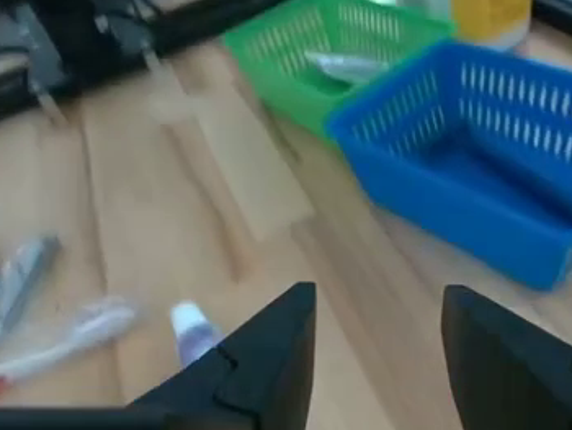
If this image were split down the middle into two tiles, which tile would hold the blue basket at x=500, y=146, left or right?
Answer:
right
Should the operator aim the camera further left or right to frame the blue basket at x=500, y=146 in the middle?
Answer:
right
